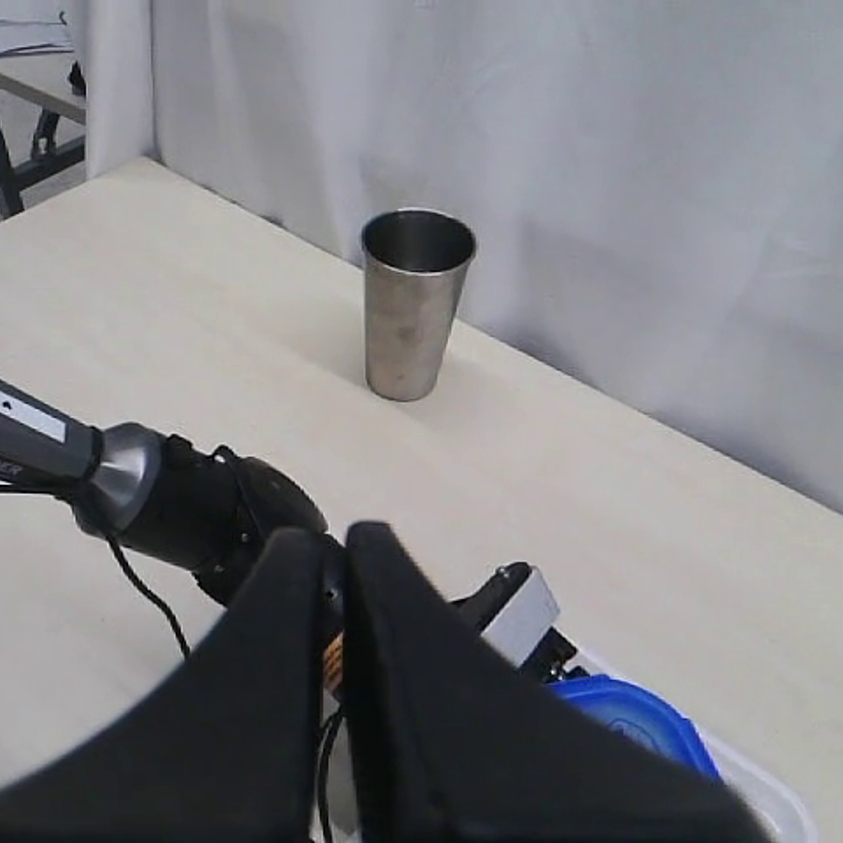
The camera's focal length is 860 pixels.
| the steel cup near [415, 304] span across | 73 mm |
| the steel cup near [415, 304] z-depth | 655 mm |
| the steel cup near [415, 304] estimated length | 158 mm |
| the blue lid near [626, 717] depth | 357 mm |
